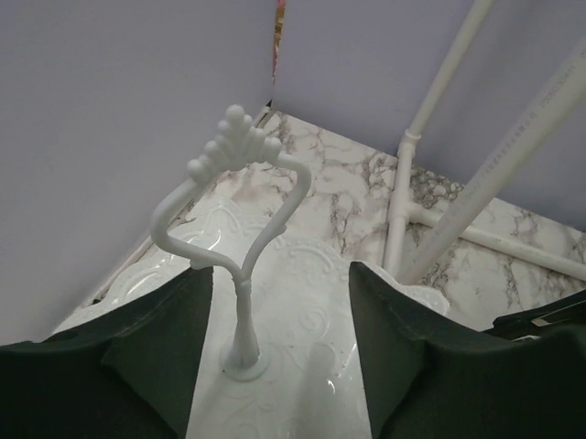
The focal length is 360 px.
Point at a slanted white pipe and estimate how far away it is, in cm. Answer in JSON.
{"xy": [562, 93], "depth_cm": 23.6}
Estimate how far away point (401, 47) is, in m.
0.619
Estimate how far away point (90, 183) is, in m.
0.372
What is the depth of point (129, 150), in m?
0.413
